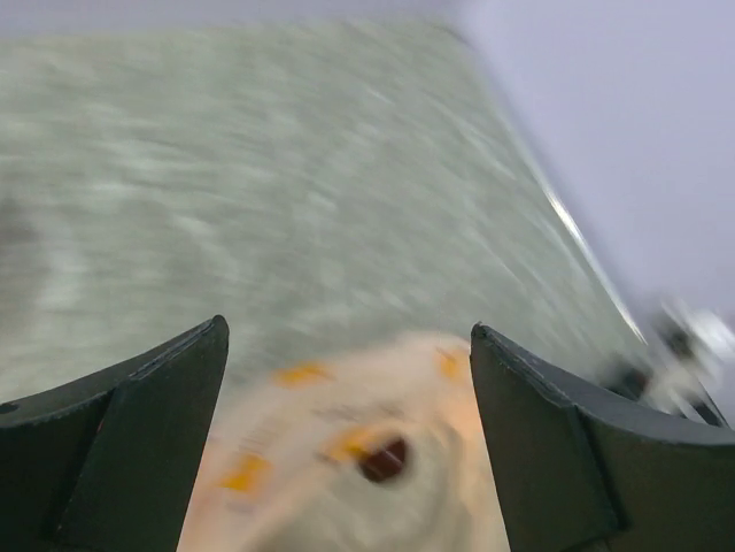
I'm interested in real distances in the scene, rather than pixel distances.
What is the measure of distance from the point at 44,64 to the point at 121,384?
51.9 cm

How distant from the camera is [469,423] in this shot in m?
0.419

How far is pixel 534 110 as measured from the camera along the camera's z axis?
74.6 centimetres

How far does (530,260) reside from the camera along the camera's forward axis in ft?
2.072

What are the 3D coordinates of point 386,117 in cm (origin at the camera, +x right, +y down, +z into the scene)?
(2.9, -22.2, 62.1)

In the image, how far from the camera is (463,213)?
2.014ft

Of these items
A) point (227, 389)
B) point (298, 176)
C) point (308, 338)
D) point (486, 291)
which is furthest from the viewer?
point (486, 291)

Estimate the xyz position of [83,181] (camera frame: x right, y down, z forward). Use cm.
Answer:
(-27.2, -9.4, 42.9)

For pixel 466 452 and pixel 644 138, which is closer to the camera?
pixel 466 452

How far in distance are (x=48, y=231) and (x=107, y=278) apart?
6.6 cm

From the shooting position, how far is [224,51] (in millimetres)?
552

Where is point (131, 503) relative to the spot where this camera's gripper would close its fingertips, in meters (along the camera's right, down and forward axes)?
(-0.042, 0.028, -0.059)

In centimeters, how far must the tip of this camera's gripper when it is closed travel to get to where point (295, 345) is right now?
31.5

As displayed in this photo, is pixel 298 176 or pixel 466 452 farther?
pixel 298 176

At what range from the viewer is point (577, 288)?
25.64 inches

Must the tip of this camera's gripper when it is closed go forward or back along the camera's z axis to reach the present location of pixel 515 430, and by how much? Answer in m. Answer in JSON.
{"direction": "back", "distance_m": 0.044}

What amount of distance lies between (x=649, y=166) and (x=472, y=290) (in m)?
0.325

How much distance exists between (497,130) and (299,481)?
0.623 m

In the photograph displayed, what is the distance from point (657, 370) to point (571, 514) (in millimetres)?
315

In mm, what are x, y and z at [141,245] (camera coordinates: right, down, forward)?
(-215, -32, 429)

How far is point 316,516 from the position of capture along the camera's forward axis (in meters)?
0.403

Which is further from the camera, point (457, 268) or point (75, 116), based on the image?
point (457, 268)

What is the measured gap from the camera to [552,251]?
2.158 ft

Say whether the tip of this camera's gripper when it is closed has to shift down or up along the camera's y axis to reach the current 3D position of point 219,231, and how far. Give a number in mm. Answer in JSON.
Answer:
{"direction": "up", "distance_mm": 67}

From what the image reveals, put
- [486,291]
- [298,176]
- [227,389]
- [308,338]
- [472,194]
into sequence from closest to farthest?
[227,389] → [308,338] → [298,176] → [486,291] → [472,194]

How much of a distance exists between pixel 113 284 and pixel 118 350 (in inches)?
2.41

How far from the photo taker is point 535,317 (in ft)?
1.957
